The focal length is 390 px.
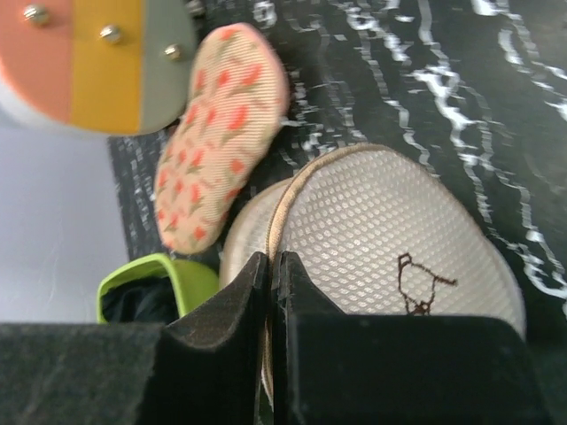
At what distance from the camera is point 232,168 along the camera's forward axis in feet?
1.401

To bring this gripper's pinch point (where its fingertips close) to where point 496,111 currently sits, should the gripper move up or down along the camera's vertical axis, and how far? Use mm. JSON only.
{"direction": "up", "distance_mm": 89}

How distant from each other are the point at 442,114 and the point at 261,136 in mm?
178

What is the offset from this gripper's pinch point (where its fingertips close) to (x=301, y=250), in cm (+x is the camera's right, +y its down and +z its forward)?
(1.1, -0.4, 0.4)

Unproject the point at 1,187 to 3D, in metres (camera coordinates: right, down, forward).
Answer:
(-0.547, -0.049, 0.752)

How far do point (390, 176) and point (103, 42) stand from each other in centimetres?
42.1

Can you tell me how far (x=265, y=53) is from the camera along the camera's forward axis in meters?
0.391

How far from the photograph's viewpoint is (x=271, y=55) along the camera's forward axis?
0.390m

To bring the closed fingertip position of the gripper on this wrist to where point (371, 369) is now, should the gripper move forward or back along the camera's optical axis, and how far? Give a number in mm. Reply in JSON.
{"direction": "back", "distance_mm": 113}

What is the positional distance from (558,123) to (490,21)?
0.088 m

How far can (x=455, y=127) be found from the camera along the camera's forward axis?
0.928 ft

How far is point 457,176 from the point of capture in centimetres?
28.3

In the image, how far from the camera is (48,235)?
0.769 m

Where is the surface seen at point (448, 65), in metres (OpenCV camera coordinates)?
(0.125, -0.111, 0.286)

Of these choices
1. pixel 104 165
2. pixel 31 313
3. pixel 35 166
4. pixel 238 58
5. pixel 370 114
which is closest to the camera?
pixel 370 114

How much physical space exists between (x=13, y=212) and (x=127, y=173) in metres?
0.220

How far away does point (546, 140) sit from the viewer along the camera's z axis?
9.40 inches

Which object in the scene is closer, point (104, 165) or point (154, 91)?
point (154, 91)

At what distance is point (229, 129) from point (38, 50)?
0.225 m

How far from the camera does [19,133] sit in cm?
81.4

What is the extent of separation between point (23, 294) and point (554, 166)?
817 mm

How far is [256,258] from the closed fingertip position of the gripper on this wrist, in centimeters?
1.7

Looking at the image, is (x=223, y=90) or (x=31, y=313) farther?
(x=31, y=313)

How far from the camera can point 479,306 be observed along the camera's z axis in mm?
186

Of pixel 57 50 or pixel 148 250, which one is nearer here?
pixel 57 50

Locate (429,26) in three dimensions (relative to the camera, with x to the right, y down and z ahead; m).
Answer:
(0.114, -0.146, 0.298)

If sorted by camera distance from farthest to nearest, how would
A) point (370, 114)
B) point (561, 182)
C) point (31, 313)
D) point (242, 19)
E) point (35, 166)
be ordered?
1. point (35, 166)
2. point (31, 313)
3. point (242, 19)
4. point (370, 114)
5. point (561, 182)
